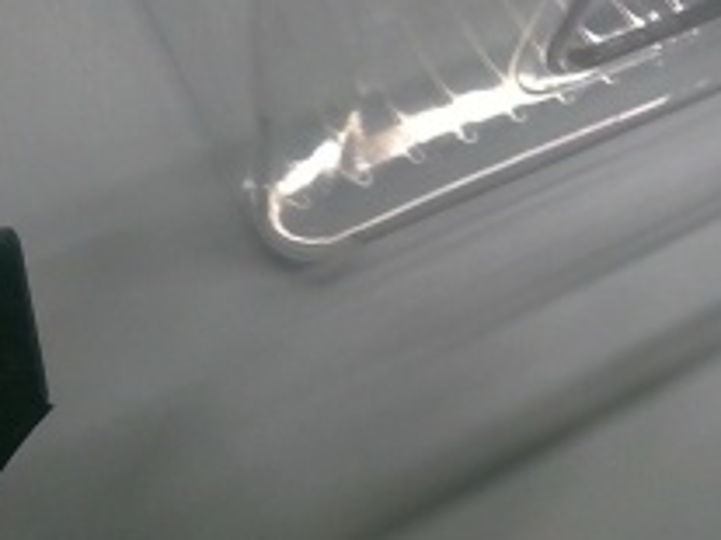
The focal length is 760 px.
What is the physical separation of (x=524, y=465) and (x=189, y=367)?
0.05m

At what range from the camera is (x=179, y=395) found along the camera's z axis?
0.374ft

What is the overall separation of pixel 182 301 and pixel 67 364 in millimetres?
19

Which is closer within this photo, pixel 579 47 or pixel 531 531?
pixel 531 531

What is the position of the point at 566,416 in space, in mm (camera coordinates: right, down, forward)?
(33, 24, 120)

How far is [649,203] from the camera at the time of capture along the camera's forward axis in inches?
5.36

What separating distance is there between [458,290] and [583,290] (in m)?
0.02

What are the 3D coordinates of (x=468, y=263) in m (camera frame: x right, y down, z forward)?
(0.018, -0.001, 0.128)

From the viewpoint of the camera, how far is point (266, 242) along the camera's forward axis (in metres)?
0.12

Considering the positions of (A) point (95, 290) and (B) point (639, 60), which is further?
(B) point (639, 60)

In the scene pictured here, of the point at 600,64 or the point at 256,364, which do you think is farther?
the point at 600,64

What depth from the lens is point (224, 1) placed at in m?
0.14

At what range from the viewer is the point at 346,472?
113mm

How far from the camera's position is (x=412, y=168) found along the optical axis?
13.3cm

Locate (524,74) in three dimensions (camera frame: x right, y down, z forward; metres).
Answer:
(0.031, -0.037, 0.143)

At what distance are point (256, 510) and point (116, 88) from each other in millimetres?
75

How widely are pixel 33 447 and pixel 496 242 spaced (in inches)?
3.13

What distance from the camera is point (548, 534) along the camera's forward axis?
11.3 centimetres

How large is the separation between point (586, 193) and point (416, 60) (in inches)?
1.56

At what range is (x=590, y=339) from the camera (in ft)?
0.41

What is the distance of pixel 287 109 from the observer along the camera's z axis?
0.13m
